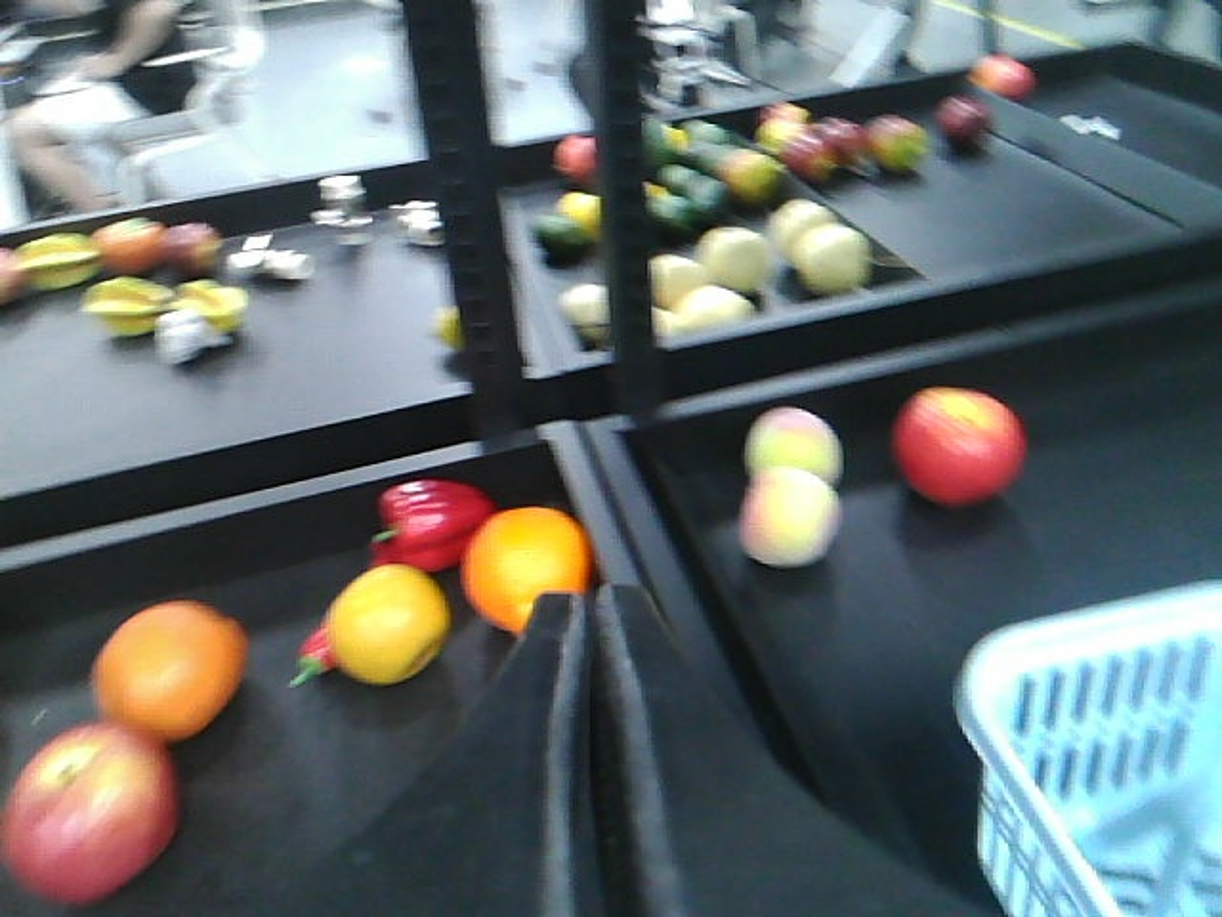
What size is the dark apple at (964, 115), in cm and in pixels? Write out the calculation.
True size: about 8.4 cm
Opposite edges: (964, 96), (964, 151)
Size in pixels = 151 - 96 = 55 px
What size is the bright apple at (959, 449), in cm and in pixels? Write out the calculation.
True size: about 9.8 cm
Opposite edges: (959, 388), (959, 505)
Size in pixels = 505 - 388 = 117 px
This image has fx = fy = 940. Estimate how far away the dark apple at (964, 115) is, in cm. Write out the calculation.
Depth = focal length * true size / size in pixels = 940 * 8.4 / 55 = 143.6 cm
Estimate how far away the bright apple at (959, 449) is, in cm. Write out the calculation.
Depth = focal length * true size / size in pixels = 940 * 9.8 / 117 = 78.7 cm
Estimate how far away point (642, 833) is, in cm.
7.1
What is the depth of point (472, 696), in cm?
69.2
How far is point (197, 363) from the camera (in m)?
1.163
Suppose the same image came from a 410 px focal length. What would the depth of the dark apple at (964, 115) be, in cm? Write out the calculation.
Depth = focal length * true size / size in pixels = 410 * 8.4 / 55 = 62.6 cm
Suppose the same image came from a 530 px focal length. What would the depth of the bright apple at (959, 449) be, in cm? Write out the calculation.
Depth = focal length * true size / size in pixels = 530 * 9.8 / 117 = 44.4 cm
